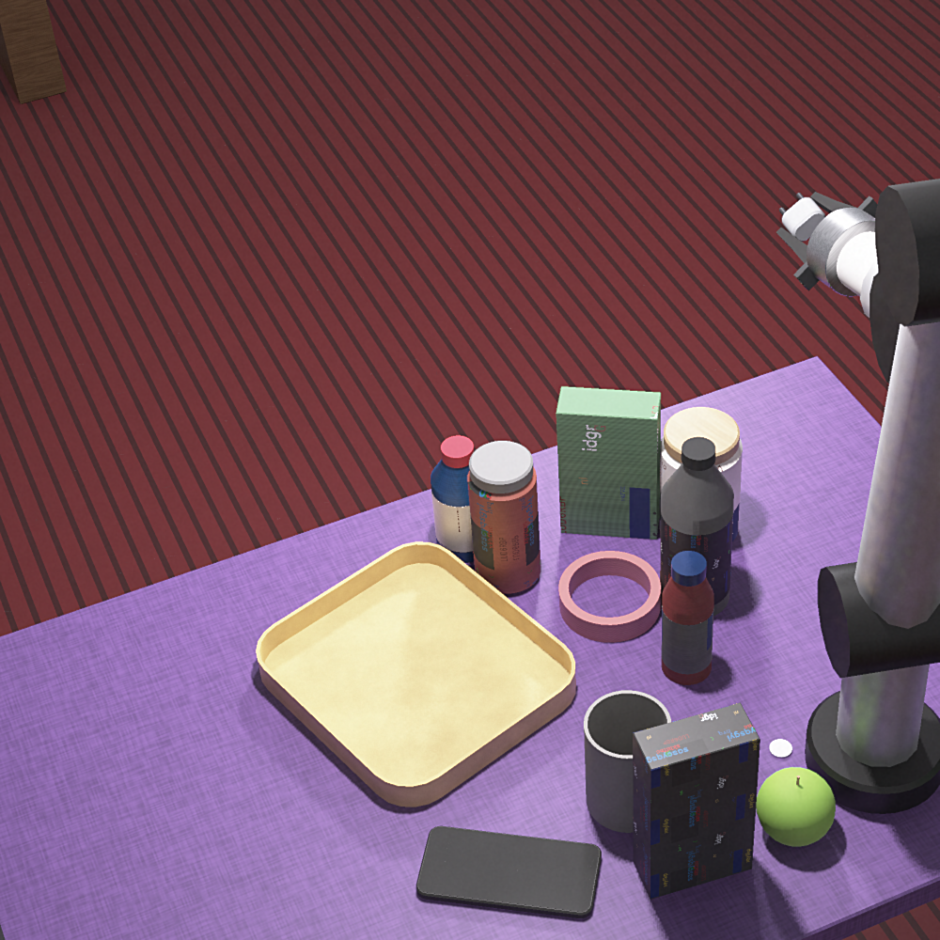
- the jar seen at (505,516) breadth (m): 0.06
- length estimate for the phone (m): 0.15
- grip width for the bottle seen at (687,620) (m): 0.04
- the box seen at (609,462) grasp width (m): 0.09
